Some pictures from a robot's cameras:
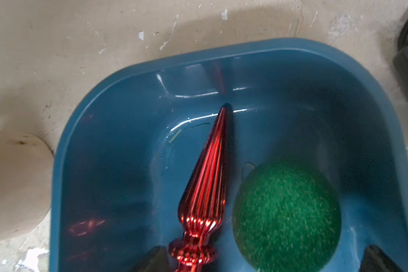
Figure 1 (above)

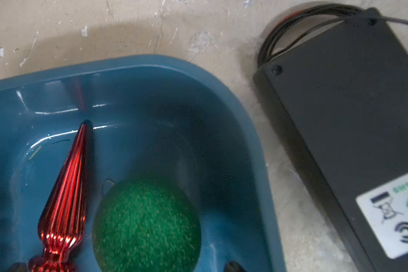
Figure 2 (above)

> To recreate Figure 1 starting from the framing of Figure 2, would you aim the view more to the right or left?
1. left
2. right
1
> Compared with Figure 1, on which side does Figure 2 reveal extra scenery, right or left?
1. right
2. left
1
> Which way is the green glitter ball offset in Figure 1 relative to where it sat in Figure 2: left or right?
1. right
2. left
1
